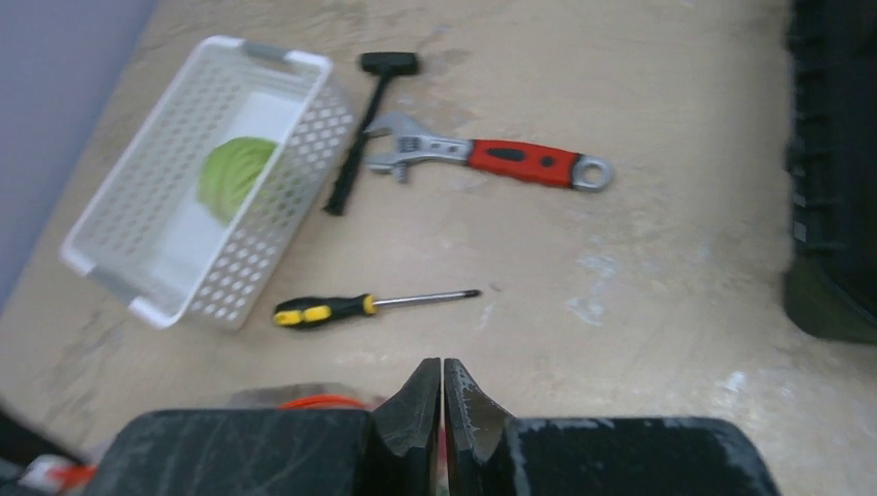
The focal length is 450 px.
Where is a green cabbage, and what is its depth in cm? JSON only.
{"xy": [237, 175], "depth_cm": 42.7}
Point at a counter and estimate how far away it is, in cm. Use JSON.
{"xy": [672, 248], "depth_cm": 35.6}
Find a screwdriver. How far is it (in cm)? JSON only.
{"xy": [352, 306], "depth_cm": 41.0}
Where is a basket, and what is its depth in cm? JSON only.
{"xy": [279, 56], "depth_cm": 47.0}
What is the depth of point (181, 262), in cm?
52.7
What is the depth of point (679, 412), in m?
0.317
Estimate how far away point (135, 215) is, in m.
0.521
